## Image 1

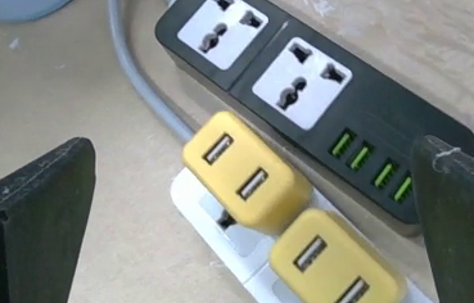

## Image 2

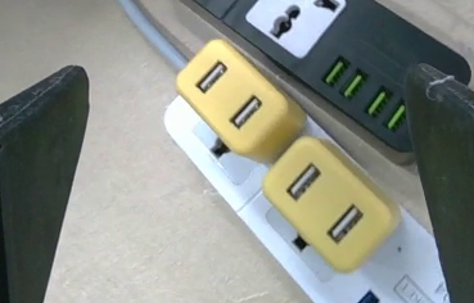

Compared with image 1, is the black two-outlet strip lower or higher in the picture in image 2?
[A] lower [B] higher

[B] higher

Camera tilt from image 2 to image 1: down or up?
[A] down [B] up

[B] up

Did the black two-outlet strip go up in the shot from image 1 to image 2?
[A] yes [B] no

[A] yes

